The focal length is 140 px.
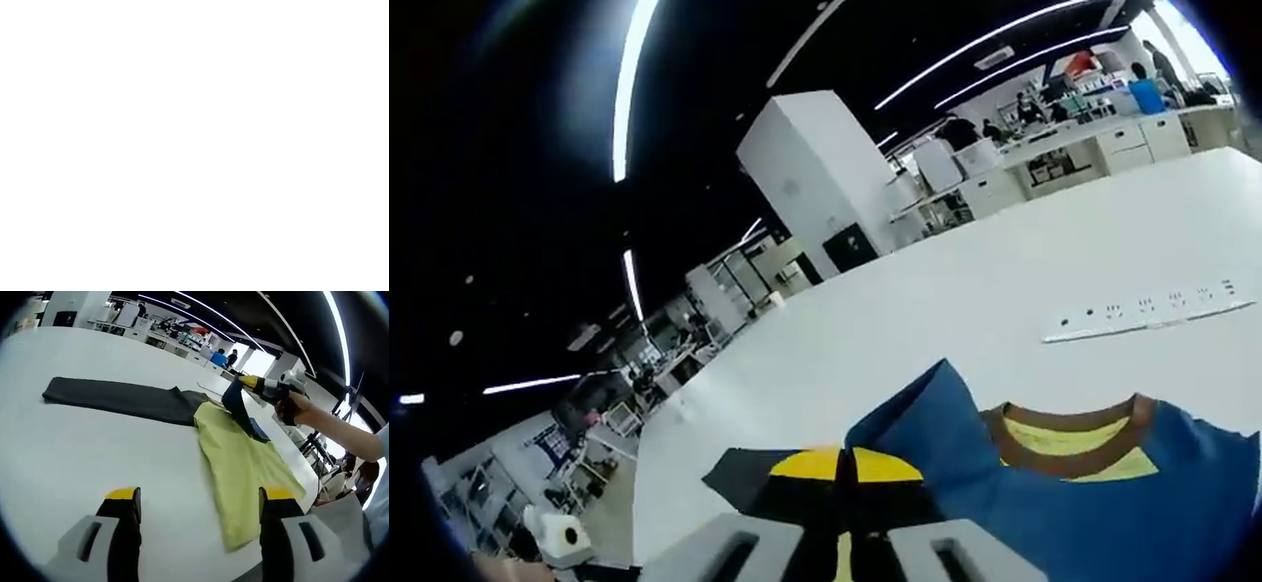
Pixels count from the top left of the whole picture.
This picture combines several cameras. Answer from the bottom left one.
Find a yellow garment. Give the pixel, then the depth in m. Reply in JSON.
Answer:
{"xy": [241, 463], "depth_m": 0.261}

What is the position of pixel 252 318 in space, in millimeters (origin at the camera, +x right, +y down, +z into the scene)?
(1732, -3552, 2726)

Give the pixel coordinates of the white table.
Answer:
[60,459]

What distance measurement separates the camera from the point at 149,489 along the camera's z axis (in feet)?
0.466

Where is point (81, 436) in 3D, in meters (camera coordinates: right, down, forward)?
(-0.145, 0.002, 0.134)

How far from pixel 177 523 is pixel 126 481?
7.1 centimetres

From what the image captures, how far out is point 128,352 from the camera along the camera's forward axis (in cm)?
47.5

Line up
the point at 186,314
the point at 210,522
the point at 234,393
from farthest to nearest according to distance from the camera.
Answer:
the point at 186,314 > the point at 234,393 > the point at 210,522

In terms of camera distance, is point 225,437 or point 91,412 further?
point 225,437

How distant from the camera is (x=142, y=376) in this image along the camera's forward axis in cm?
35.5

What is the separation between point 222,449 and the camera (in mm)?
255

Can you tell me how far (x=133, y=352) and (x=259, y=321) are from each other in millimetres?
4279

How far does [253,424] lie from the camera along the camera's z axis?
0.510 metres

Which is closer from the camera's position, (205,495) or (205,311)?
(205,495)

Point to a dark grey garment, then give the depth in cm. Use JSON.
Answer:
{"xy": [113, 399], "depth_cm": 21.7}

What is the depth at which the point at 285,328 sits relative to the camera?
7.088 feet

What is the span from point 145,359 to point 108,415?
44.7 centimetres

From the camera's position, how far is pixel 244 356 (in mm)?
5380

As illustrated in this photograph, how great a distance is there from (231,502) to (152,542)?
0.121 metres

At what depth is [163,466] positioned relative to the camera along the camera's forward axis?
0.177 metres
